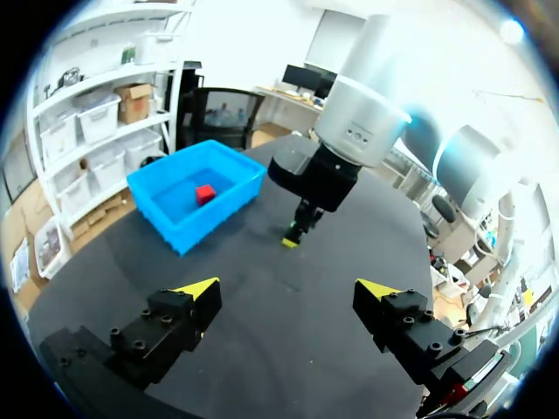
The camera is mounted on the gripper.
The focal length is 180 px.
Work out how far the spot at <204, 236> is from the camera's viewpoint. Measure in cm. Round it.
29 cm
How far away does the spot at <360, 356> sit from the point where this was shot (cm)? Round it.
21 cm
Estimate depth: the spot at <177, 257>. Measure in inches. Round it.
10 in
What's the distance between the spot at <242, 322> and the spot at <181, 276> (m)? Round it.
0.11 m
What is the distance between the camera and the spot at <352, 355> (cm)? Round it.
21 cm
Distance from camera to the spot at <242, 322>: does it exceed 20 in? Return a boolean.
false
